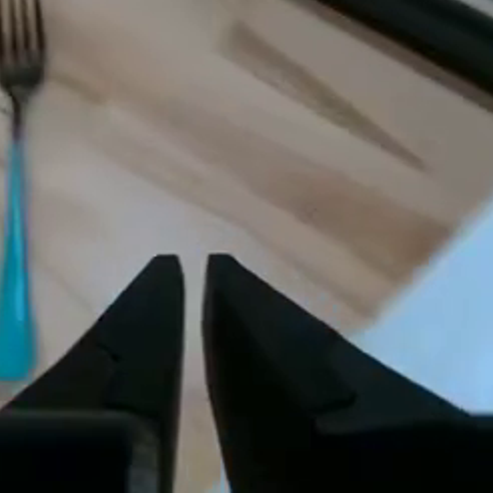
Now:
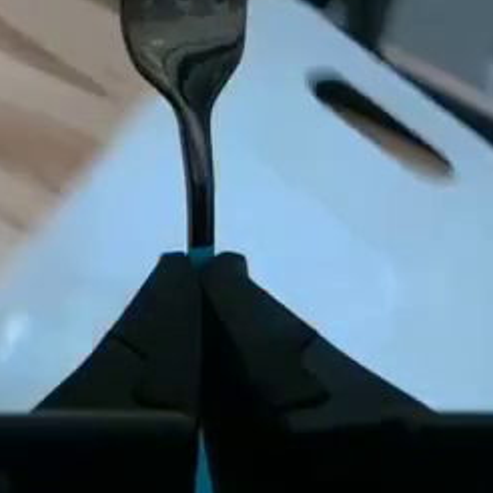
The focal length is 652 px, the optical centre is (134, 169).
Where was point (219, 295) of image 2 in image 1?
on the gripper
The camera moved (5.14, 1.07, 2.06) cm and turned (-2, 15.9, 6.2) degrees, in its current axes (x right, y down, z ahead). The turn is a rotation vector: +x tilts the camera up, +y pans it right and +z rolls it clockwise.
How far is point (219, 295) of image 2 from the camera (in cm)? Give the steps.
Same point in image 1: it moves with the camera, so can't triangulate
Depth by eye ≈ 8.8 cm
